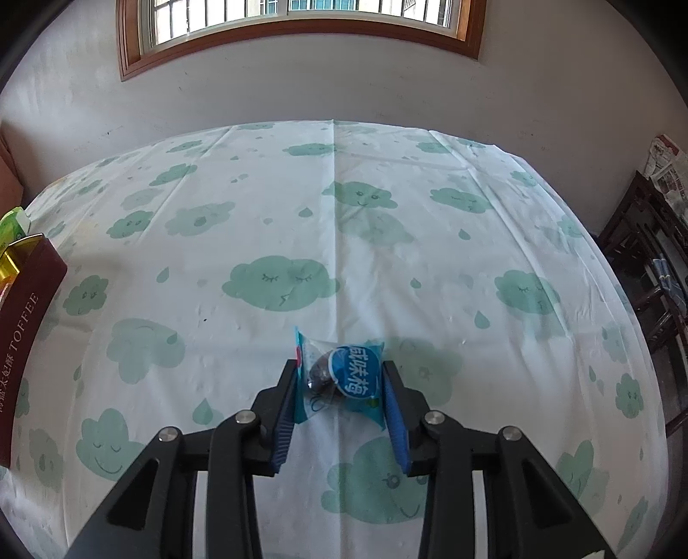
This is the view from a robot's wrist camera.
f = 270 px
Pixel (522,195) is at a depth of two hundred seventy-one millimetres.
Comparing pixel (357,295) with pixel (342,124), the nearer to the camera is pixel (357,295).
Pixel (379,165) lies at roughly two hundred seventy-one millimetres from the camera.
